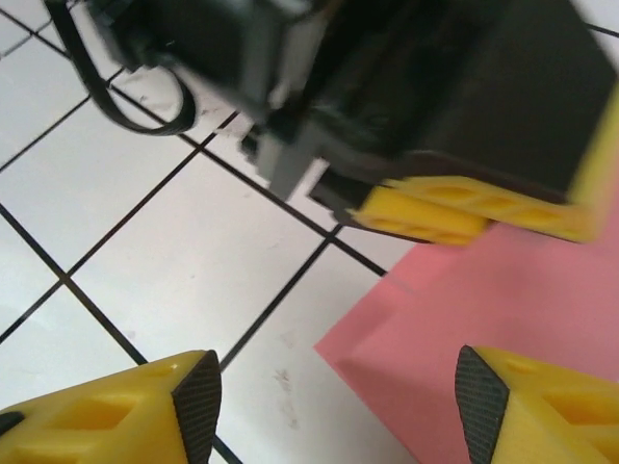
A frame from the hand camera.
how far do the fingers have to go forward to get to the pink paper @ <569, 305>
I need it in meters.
Approximately 0.072 meters
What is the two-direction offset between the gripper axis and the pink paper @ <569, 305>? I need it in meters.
Right: 0.100 meters; down: 0.039 meters
